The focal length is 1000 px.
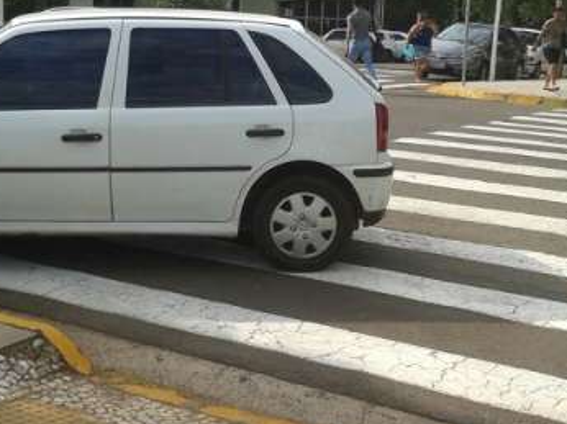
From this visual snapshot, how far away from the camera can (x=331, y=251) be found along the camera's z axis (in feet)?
21.8

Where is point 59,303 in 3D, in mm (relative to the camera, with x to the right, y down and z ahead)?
(-1326, 543, 5990)

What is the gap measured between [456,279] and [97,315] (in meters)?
2.39

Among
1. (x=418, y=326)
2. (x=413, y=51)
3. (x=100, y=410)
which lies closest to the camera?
(x=100, y=410)

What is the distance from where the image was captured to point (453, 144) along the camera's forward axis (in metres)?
12.6

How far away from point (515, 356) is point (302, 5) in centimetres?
6343

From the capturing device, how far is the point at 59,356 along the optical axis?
197 inches

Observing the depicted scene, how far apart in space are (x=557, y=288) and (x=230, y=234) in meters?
2.17

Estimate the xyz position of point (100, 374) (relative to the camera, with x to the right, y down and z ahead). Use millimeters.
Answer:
(-904, 801, 5008)

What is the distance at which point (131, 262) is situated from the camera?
6.86 m

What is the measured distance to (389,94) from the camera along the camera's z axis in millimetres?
20443

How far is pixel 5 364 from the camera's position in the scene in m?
4.78

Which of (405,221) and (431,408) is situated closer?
(431,408)

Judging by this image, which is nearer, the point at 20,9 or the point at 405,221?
the point at 405,221

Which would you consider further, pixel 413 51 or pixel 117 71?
pixel 413 51

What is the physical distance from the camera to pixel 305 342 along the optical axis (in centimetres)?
547

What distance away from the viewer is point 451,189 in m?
9.64

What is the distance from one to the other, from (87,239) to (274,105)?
1.91 meters

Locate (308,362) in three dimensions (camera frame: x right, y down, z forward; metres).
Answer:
(0.13, 0.78, 5.21)

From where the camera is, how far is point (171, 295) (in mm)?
6211

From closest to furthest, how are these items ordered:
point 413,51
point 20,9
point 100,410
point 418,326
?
point 100,410
point 418,326
point 413,51
point 20,9

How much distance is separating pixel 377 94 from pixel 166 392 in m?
2.74

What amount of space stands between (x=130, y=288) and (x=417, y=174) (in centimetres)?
478
